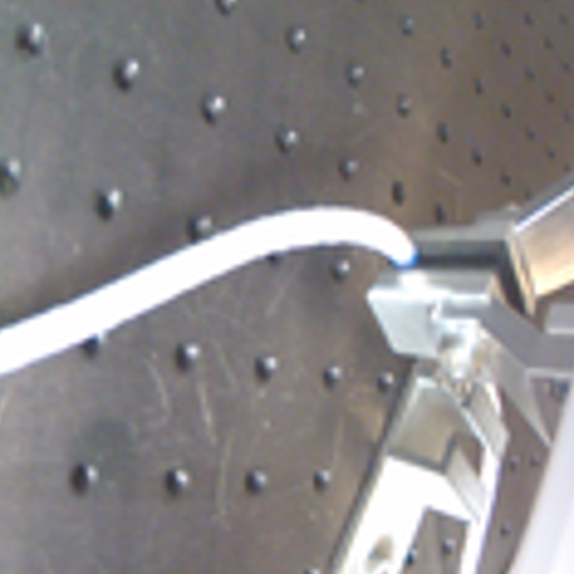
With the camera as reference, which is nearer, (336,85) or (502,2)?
(336,85)

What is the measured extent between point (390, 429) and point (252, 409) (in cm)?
5.7

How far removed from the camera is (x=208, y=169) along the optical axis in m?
0.133

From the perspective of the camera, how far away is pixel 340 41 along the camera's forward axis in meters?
0.161

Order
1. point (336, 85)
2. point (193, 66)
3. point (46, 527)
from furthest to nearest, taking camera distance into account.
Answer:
point (336, 85) → point (193, 66) → point (46, 527)

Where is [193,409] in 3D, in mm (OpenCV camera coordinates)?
(-24, 24, 130)

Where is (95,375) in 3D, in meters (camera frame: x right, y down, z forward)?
(-0.045, 0.015, 0.114)

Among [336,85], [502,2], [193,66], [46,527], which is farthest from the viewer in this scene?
[502,2]

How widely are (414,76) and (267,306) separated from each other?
92 millimetres

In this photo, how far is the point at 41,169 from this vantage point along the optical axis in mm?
107

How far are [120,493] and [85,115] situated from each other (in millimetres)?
68

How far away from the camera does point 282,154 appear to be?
5.78 inches

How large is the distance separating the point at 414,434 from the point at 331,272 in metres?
0.054

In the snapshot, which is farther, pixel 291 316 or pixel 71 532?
pixel 291 316

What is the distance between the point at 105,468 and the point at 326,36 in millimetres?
116

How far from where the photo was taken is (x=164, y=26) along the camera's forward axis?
0.124m

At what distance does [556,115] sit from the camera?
0.262m

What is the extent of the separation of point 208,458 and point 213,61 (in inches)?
3.14

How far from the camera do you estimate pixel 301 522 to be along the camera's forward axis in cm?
15.1

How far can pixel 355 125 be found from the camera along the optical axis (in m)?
0.165

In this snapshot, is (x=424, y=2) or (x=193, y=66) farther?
(x=424, y=2)

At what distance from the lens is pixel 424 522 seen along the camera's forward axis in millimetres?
186

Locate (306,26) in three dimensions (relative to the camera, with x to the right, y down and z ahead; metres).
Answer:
(0.006, -0.061, 0.152)
